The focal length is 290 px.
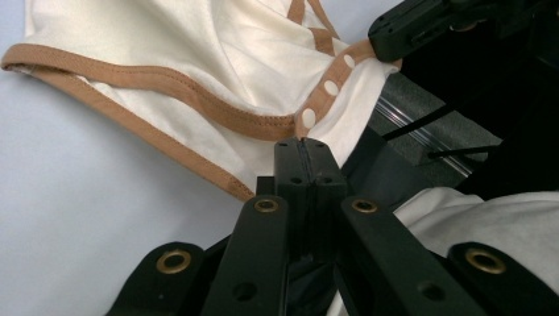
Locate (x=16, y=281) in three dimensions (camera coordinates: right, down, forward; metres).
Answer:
(-0.093, 0.044, 0.101)

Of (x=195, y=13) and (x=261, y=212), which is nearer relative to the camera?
(x=261, y=212)

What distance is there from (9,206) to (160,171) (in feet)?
0.182

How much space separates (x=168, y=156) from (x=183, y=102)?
0.105 feet

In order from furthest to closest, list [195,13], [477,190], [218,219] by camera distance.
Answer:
[477,190]
[195,13]
[218,219]

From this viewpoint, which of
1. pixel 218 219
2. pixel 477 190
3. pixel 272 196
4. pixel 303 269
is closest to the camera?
pixel 272 196

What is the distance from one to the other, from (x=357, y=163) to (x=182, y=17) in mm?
209

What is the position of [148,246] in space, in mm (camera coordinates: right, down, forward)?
(-55, 37, 118)

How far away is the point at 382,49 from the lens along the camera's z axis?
0.556 ft

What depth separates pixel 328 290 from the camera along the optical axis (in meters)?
0.226

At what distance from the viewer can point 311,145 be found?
0.107 meters

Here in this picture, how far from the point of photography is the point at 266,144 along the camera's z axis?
158 mm

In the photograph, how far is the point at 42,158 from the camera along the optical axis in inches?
4.80

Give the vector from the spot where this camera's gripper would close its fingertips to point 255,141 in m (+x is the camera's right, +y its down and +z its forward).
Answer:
(-0.023, -0.011, 0.045)

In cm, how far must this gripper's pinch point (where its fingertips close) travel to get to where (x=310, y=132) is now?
4.3

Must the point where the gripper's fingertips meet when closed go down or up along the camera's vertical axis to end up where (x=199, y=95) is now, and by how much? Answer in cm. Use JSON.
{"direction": "up", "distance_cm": 3.5}

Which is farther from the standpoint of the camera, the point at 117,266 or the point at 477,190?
the point at 477,190

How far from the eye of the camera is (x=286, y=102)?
16.5 centimetres

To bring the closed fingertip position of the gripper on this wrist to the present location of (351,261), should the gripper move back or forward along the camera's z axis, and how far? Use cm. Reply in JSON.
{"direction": "back", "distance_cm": 4.3}

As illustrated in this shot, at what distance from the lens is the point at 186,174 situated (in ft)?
0.454

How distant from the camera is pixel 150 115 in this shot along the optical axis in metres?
0.145

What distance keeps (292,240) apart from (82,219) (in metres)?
0.092

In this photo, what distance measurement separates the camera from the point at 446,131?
1206 mm

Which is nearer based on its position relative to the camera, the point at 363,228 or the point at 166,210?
the point at 363,228

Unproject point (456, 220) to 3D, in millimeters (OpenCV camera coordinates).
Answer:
(139, 49, 222)

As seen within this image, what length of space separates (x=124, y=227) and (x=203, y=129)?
0.179 feet

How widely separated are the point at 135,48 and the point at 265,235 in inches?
5.68
